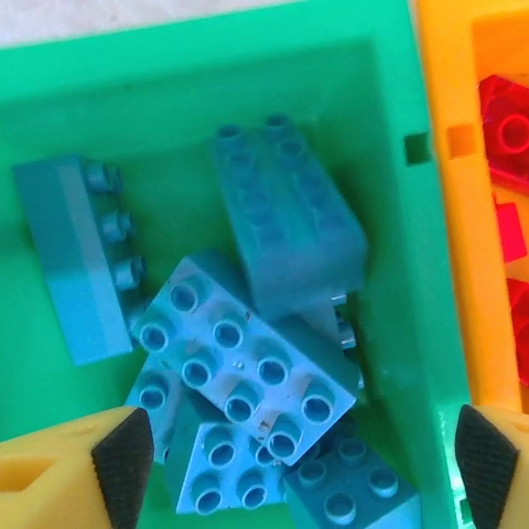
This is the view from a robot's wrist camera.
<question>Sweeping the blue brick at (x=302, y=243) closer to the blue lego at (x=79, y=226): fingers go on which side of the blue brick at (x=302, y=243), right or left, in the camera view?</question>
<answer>Right.</answer>
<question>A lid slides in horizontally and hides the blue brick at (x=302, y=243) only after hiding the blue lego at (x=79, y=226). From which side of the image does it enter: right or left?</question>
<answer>Left.</answer>
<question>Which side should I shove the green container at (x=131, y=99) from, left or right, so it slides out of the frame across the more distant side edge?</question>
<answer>Left.</answer>
